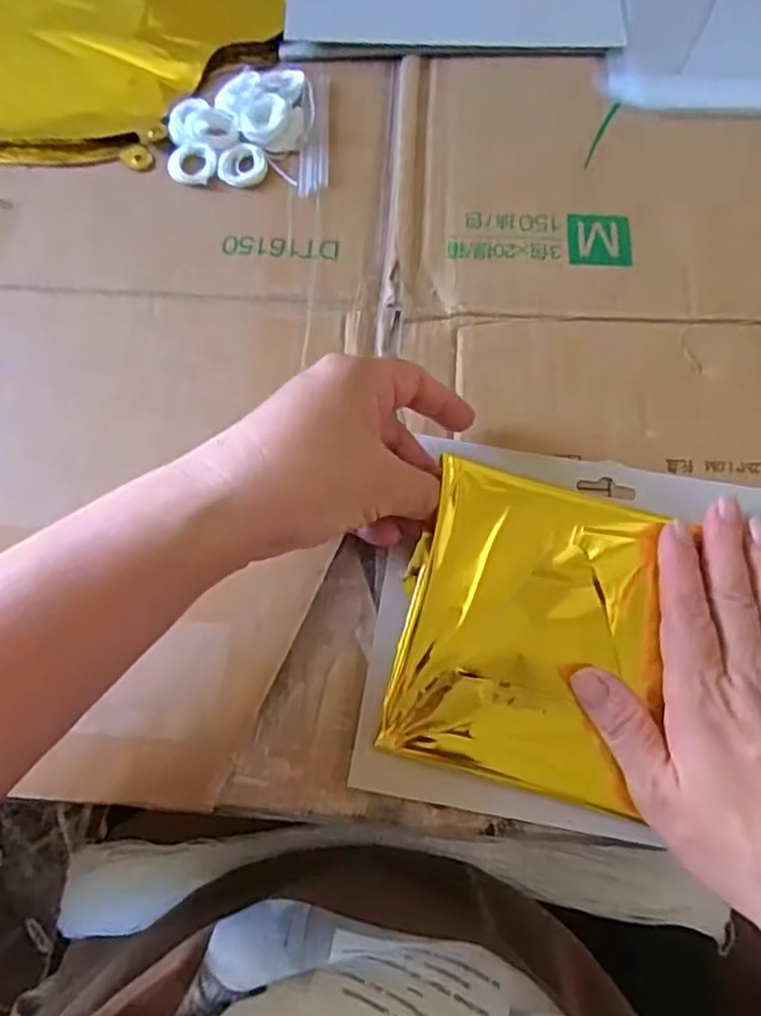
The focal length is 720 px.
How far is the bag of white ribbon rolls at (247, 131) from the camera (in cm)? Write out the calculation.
Edges: (166, 131), (328, 131)
Actual span ≈ 9.1 cm
Apparent span = 328 - 166 = 162 px
Distance from the camera = focal length × actual span / apparent span = 720 × 9.1 / 162 = 40.4 cm
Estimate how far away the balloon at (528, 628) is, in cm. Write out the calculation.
Edges: (579, 491), (500, 780)
Actual span ≈ 13.0 cm
Apparent span = √((579 - 500)² + (780 - 491)²) = 300 px
Distance from the camera = focal length × actual span / apparent span = 720 × 13.0 / 300 = 31.2 cm
